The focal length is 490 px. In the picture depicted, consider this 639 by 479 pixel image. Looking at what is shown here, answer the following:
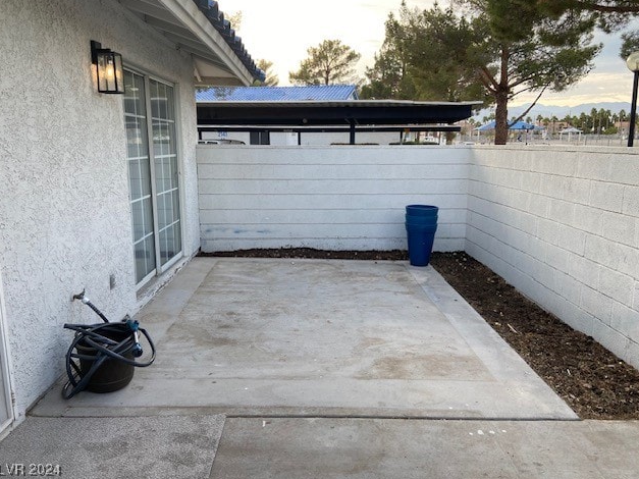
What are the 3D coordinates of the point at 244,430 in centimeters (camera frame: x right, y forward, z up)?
(-46, 299, -116)

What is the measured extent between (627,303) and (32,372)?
435cm

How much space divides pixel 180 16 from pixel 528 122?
6510 centimetres

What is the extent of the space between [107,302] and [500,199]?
491 cm

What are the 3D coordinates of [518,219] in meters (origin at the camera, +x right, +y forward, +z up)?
(2.40, 5.96, 0.24)

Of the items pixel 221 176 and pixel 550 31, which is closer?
pixel 221 176

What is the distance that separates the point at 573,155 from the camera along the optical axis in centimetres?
479

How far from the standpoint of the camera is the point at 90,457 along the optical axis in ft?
8.88

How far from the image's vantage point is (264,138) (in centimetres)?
2210

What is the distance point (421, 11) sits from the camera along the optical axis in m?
18.2

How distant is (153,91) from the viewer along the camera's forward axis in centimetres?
574

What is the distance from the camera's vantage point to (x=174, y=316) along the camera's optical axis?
16.3 feet

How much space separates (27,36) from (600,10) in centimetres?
896

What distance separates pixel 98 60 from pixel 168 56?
224 cm

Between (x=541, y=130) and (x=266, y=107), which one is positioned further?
(x=541, y=130)

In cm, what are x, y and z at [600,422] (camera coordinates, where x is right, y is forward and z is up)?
(179, 314, -117)

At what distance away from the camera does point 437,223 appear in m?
7.76

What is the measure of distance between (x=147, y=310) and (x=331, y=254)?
3412mm

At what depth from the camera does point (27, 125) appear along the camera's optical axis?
3071mm

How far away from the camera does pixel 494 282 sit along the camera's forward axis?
248 inches

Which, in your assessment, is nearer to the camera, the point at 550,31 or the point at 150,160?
the point at 150,160

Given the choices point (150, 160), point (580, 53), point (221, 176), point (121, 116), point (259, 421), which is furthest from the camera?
point (580, 53)

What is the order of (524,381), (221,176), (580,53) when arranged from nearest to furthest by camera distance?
1. (524,381)
2. (221,176)
3. (580,53)
